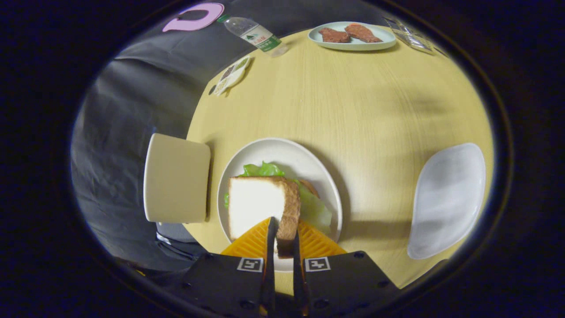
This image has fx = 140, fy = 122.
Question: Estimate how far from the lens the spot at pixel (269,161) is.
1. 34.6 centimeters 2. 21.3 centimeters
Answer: 2

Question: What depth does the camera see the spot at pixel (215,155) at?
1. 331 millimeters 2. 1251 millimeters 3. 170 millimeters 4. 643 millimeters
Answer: 1

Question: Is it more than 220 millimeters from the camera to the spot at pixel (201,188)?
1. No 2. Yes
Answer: 2

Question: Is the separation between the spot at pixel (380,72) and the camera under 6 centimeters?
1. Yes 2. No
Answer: 2

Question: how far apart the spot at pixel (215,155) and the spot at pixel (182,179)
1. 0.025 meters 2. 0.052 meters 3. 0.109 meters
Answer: 3

